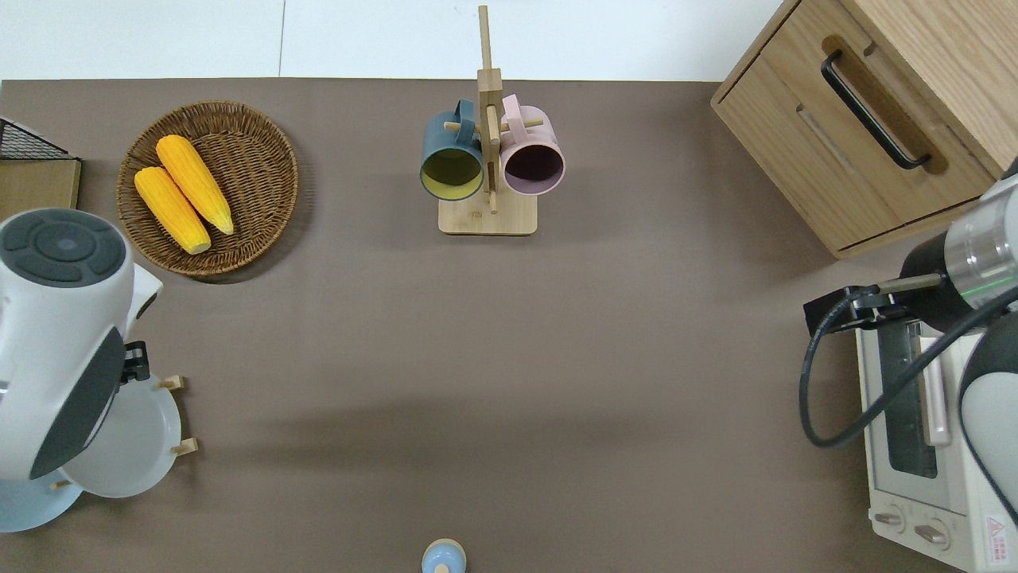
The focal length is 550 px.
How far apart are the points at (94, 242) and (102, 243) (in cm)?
0.5
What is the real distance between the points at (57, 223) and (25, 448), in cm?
14.4
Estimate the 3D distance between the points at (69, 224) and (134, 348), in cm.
24.8
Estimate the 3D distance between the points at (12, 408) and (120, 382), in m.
0.294
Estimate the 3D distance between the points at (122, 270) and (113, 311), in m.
0.037
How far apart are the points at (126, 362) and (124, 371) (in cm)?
3.8
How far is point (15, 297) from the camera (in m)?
0.337
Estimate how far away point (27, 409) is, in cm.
33.9
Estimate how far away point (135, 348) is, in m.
0.573
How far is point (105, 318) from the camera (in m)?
0.393
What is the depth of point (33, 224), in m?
0.355
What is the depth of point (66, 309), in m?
0.353
